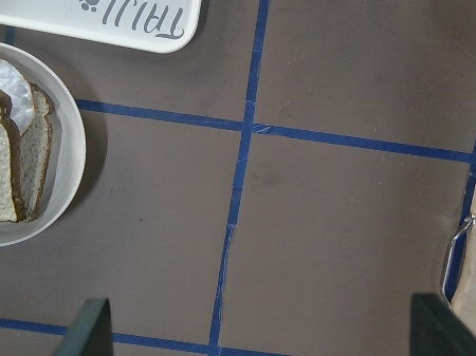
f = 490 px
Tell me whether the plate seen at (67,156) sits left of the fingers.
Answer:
yep
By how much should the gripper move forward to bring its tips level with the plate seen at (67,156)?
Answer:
13.1 in
